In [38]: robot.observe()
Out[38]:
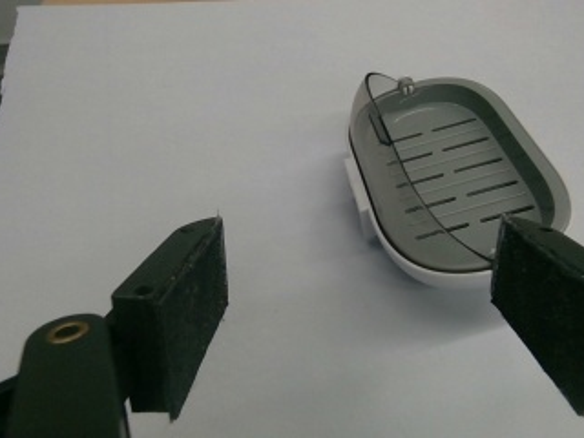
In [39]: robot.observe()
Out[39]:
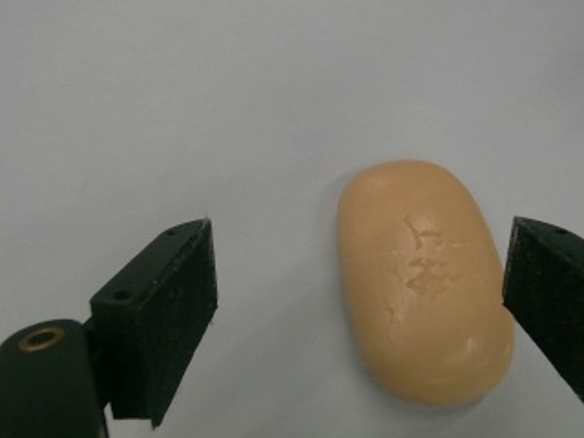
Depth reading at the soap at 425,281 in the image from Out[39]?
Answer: 5.1 in
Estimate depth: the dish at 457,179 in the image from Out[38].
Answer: 7.8 in
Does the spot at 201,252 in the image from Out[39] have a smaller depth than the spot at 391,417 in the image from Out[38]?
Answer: Yep
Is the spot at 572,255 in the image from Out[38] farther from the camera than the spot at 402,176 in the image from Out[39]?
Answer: Nope
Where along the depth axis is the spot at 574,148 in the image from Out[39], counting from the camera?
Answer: 6.9 in
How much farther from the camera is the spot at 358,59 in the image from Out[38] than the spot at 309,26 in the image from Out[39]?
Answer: 4.2 in
